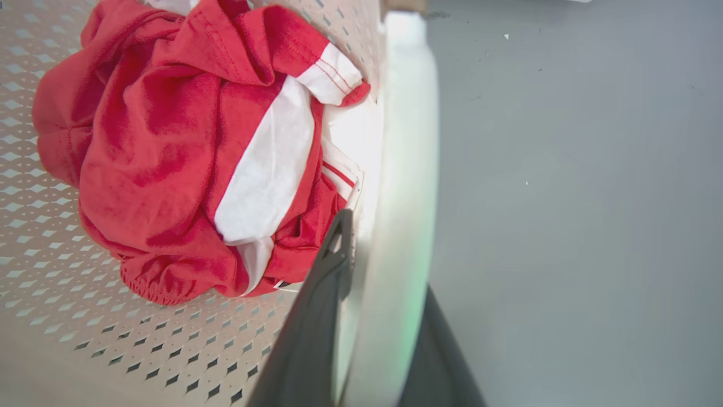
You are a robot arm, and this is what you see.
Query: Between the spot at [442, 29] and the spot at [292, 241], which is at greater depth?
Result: the spot at [442, 29]
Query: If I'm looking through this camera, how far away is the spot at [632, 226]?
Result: about 350 millimetres
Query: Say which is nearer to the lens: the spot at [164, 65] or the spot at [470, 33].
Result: the spot at [164, 65]
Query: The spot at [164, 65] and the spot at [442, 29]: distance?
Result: about 342 millimetres
